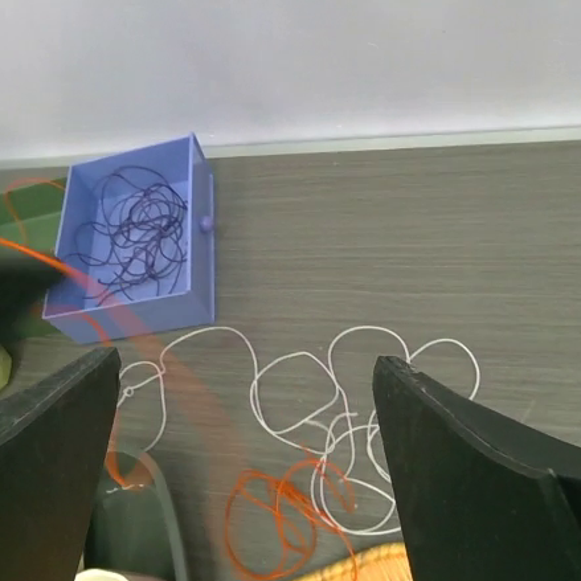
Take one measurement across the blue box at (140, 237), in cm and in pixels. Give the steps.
Actual span ≈ 18.0 cm
Opposite edges: (57, 239), (214, 237)
Apparent span = √((214 - 57)² + (239 - 237)²) = 157 px
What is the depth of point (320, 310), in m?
0.540
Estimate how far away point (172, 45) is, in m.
0.598
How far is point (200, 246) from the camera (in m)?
0.565
